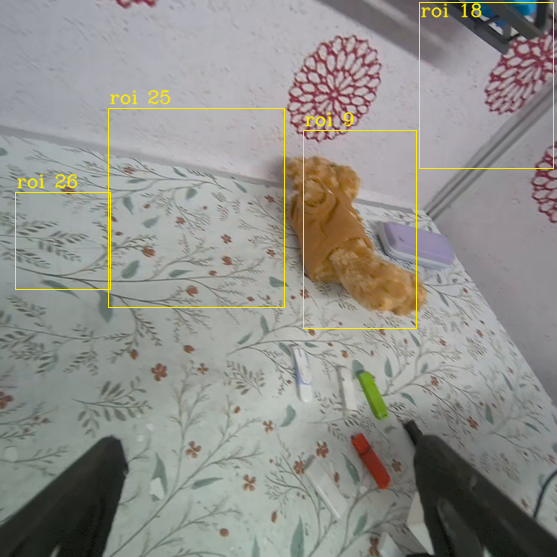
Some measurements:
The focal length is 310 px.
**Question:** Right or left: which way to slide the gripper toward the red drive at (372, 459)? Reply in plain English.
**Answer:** right

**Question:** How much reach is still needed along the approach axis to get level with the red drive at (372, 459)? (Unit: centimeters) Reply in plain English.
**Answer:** 18.0 cm or so.

